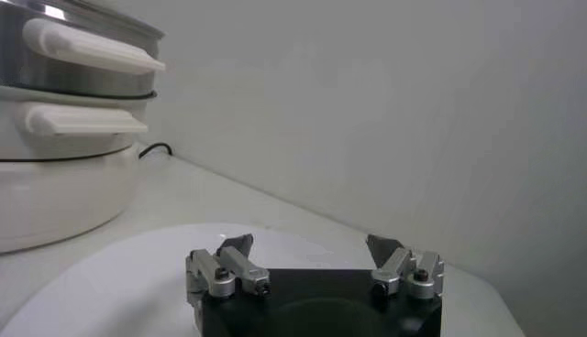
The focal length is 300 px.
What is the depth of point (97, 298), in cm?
22.4
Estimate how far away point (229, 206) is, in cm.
47.7
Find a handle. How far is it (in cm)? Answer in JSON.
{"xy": [61, 42], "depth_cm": 19.7}
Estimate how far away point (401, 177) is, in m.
0.496
